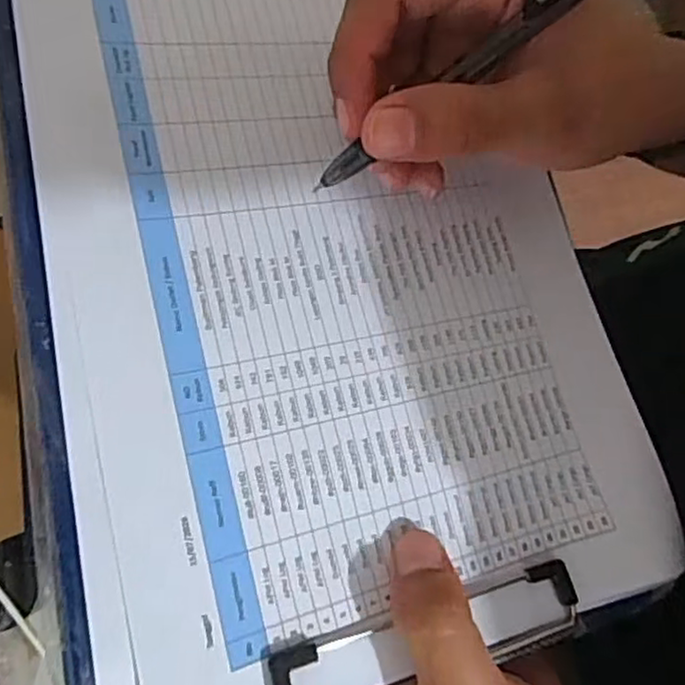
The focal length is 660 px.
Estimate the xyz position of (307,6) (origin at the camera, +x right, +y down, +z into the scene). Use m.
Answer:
(-0.016, -0.147, 0.277)

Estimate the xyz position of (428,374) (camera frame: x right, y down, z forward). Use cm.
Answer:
(3.2, 1.1, 26.0)

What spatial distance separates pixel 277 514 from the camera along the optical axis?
22.5 centimetres

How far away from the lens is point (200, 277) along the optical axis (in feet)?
0.77

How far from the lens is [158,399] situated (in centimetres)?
21.7

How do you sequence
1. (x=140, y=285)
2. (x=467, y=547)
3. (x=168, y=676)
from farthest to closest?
(x=467, y=547) > (x=140, y=285) > (x=168, y=676)

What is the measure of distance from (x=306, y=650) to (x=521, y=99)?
0.19m

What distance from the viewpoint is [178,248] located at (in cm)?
23.2

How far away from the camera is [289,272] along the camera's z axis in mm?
248

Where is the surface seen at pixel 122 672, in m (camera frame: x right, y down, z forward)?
(-0.065, 0.095, 0.195)

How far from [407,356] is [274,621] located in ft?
0.34

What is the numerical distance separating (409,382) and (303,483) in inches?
2.24

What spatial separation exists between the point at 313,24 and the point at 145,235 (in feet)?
0.41

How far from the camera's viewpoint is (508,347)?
27.7 centimetres

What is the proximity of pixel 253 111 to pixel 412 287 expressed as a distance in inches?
3.74

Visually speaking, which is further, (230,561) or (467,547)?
(467,547)

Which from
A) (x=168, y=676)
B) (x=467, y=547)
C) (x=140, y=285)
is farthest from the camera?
(x=467, y=547)

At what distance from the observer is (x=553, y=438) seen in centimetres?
27.5

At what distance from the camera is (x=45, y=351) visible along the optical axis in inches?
8.11

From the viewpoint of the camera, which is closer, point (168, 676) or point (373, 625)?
point (168, 676)

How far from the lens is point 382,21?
20.6cm

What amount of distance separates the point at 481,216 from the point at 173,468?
16.5 cm

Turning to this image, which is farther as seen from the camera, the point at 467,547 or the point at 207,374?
the point at 467,547
